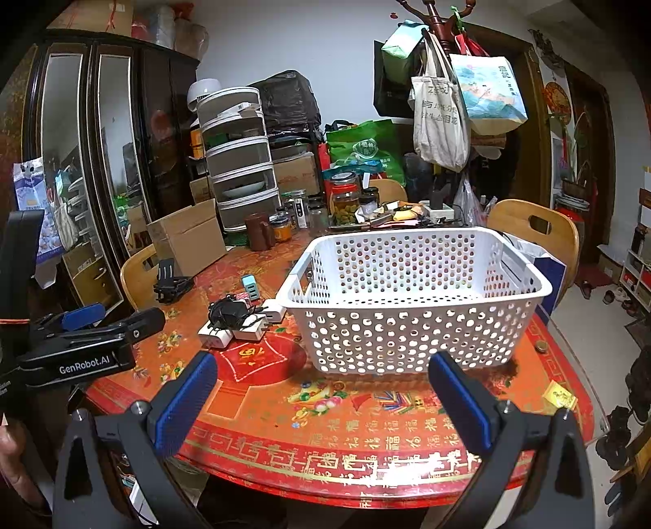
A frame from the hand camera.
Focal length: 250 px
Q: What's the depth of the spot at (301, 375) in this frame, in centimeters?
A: It's roughly 32.7 cm from the lens.
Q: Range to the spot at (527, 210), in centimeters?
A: Roughly 61.4 cm.
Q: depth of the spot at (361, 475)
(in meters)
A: It's about 0.187 m away.
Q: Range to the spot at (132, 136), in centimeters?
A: Roughly 88.1 cm from the viewpoint.
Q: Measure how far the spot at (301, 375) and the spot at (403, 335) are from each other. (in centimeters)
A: Straight line: 15.7 cm.
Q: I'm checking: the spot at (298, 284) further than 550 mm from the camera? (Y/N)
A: N
